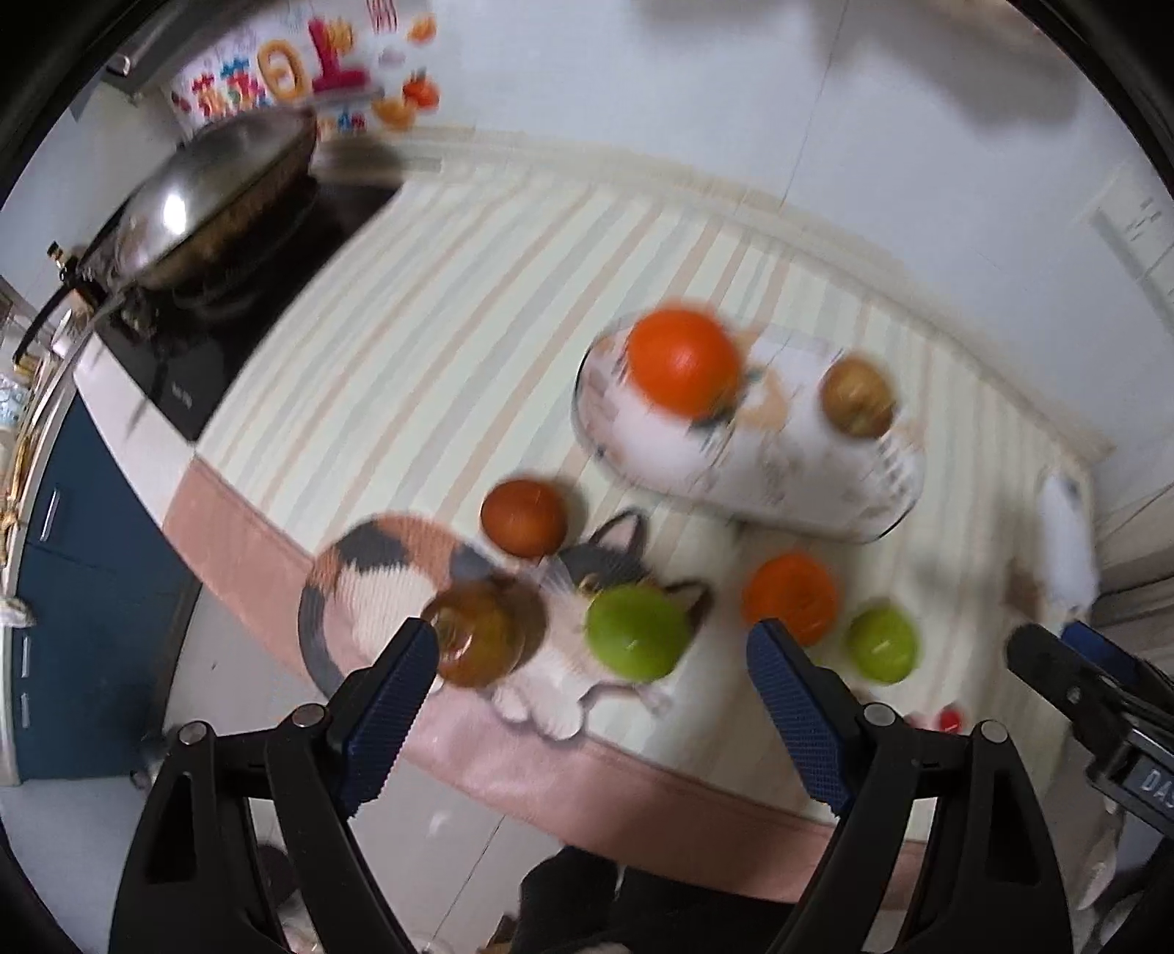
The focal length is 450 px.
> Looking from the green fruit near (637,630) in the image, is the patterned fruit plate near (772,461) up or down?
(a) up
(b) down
a
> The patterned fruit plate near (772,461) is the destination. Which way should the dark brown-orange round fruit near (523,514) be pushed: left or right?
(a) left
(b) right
b
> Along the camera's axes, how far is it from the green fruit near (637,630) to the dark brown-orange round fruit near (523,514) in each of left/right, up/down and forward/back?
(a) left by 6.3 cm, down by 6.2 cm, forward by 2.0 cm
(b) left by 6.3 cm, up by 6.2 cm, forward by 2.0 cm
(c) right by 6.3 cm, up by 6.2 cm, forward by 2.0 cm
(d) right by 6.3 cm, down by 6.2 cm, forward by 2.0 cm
b
